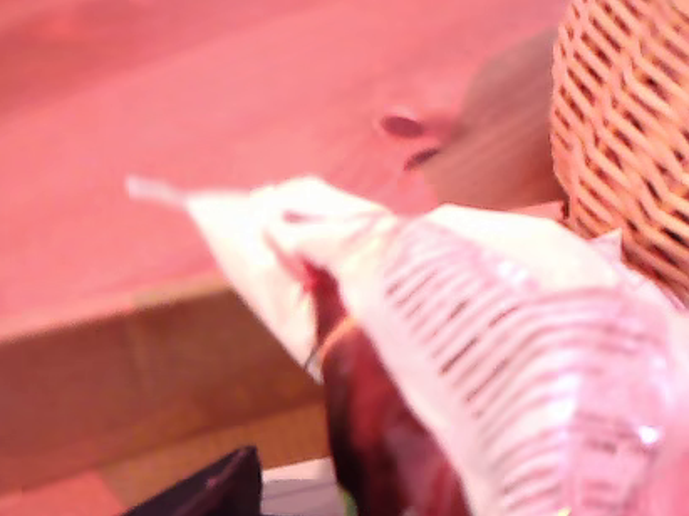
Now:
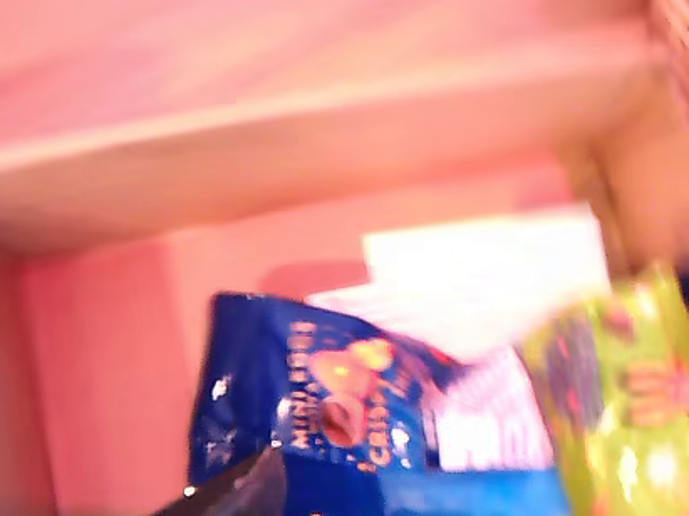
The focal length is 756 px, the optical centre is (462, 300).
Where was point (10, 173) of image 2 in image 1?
out of view
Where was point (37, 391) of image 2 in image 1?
out of view
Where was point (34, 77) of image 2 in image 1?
out of view
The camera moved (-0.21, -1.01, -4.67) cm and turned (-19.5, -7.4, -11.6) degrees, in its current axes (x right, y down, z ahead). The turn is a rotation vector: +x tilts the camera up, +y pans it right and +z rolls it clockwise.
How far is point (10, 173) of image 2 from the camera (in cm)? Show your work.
In image 1: out of view, so can't triangulate
Depth ≈ 19.3 cm
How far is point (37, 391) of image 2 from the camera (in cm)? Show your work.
In image 1: out of view, so can't triangulate
Depth ≈ 22.6 cm
